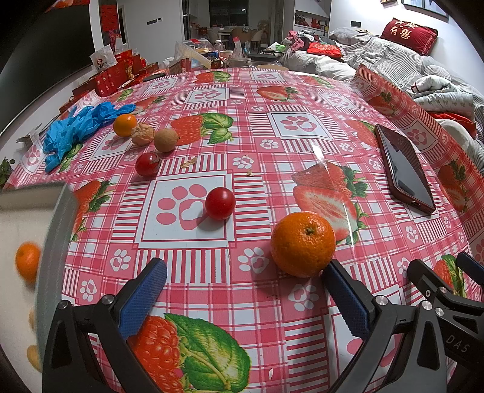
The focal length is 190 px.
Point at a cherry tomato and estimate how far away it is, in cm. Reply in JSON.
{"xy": [220, 199], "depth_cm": 12.6}
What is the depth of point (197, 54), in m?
0.483
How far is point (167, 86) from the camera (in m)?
0.347
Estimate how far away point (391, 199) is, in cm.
15.1
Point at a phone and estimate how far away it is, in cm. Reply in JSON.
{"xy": [397, 164], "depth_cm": 17.0}
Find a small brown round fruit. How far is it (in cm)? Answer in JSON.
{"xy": [165, 139], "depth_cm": 17.1}
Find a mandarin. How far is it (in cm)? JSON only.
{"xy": [303, 242], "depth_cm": 9.3}
